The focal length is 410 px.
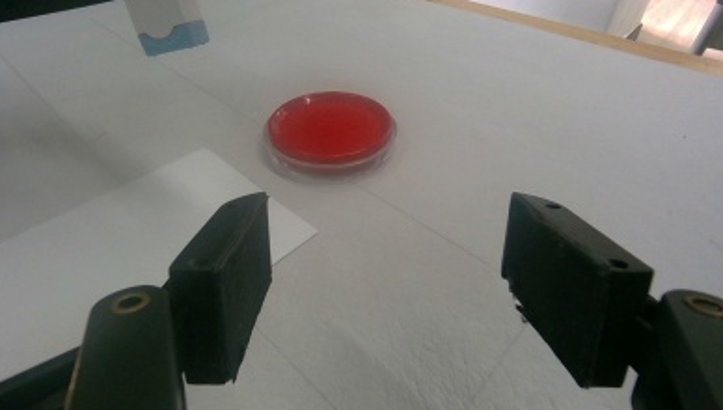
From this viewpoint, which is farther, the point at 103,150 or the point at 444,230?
the point at 103,150

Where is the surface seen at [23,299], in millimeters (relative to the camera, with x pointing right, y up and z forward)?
(-144, -40, 168)

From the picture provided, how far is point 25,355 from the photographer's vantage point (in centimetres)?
15.0

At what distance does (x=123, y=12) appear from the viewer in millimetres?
425

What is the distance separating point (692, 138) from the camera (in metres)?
0.26

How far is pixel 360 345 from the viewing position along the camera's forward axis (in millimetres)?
156

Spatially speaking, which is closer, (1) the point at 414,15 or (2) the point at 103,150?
(2) the point at 103,150

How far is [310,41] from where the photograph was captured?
37.3 centimetres

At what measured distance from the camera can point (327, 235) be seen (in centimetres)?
19.7

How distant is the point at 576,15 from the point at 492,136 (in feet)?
5.09

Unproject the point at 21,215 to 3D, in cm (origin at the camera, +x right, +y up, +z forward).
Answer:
(-17.7, -0.5, 20.5)

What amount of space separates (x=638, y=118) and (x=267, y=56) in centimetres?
28.9

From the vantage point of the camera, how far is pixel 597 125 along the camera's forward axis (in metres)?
0.27

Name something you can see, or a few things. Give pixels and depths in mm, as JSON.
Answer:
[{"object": "held block", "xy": [166, 19], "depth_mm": 156}, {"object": "red dish", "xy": [332, 131], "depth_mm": 241}]

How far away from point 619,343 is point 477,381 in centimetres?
9.5

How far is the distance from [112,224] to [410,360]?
15.9cm

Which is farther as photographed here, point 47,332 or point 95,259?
point 95,259

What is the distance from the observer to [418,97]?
298 mm
